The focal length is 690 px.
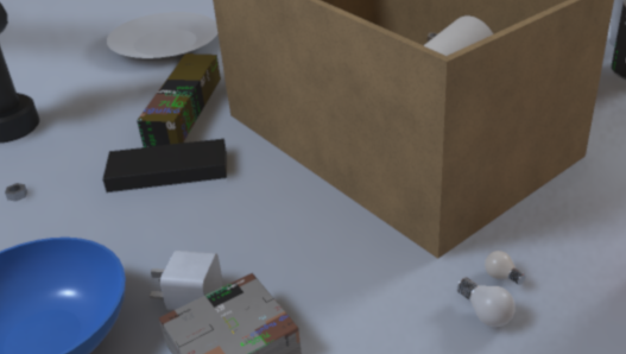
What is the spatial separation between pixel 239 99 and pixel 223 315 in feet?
1.193

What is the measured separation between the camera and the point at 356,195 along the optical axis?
763mm

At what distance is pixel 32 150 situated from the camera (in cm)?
90.1

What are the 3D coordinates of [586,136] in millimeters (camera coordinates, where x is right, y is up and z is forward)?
(321, 48, 786)

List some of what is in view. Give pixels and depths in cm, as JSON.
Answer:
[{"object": "bulb", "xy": [488, 302], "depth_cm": 59.5}, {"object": "box", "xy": [231, 339], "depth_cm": 58.3}]

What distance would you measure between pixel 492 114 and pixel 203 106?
0.451 meters

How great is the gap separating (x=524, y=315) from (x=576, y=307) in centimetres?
5.1

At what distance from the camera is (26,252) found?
2.231ft

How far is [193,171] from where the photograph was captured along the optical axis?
0.812m

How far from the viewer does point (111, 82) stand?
3.395ft

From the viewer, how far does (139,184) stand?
81.5 cm

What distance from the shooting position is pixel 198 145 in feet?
2.778

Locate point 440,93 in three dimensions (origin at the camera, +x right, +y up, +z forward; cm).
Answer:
(10.8, 7.1, 58.1)

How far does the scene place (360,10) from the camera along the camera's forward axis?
988 millimetres

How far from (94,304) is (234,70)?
13.38 inches
